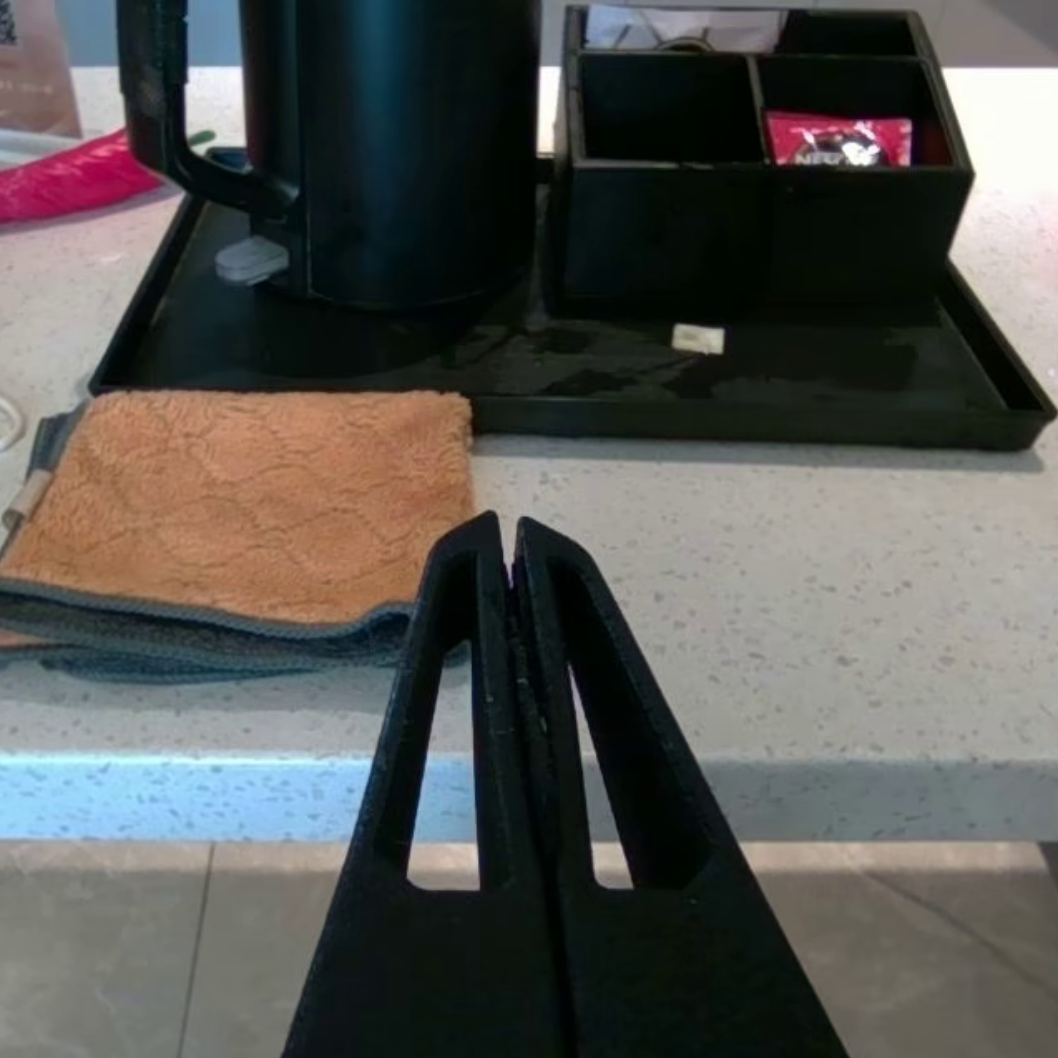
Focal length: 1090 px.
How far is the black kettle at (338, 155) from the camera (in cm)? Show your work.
True span ≈ 16.9 cm
Opposite edges: (135, 155), (535, 155)
Span in pixels = 535 − 135 = 400 px
Distance = focal length × true span ÷ span in pixels = 1090 × 16.9 ÷ 400 = 46.1 cm
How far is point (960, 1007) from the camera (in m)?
1.179
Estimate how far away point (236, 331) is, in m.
0.465
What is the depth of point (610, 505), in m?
0.381
